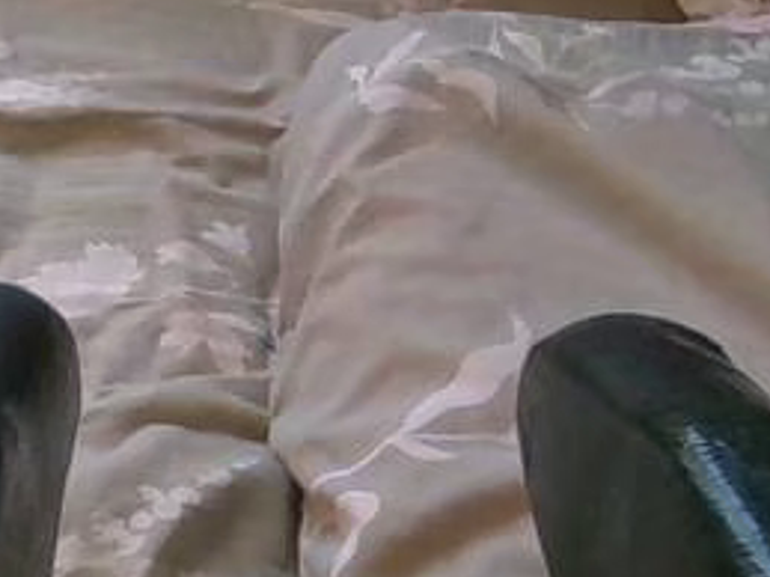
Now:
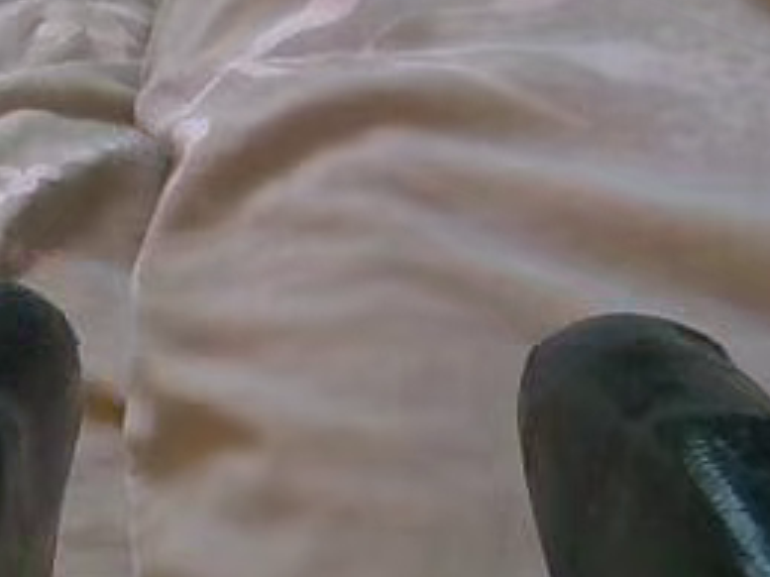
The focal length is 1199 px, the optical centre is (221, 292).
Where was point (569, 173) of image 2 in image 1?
hidden
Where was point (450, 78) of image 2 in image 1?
hidden
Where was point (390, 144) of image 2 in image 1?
hidden
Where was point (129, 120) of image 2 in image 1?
[254, 438]
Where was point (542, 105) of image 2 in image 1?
hidden
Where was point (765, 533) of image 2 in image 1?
on the gripper
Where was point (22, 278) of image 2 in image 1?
out of view
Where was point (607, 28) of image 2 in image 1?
hidden
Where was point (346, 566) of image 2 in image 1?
out of view
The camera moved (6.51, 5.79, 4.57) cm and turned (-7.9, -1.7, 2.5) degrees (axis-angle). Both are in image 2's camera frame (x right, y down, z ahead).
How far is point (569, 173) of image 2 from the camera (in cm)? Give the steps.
Same point in image 1: hidden, so can't triangulate
Estimated depth ≈ 30.1 cm
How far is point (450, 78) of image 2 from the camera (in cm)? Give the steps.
Same point in image 1: hidden, so can't triangulate
Estimated depth ≈ 32.8 cm
